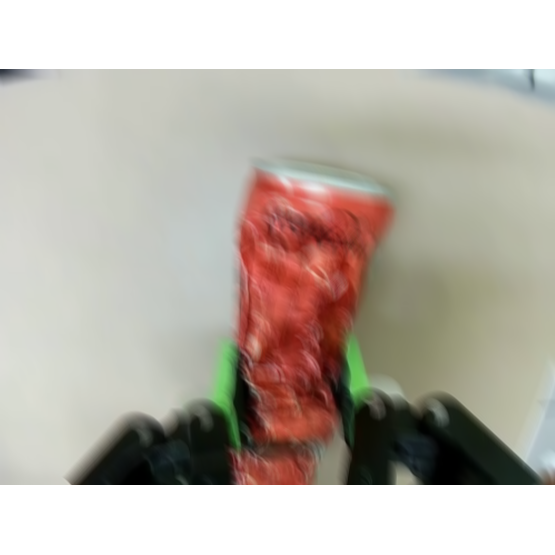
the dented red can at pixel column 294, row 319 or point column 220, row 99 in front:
the dented red can at pixel column 294, row 319
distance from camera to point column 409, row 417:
10.9 cm
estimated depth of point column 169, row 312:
18.5 cm
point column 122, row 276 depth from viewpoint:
18.5 cm
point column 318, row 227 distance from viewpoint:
12.7 cm
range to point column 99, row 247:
18.3 cm
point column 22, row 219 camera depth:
18.7 cm
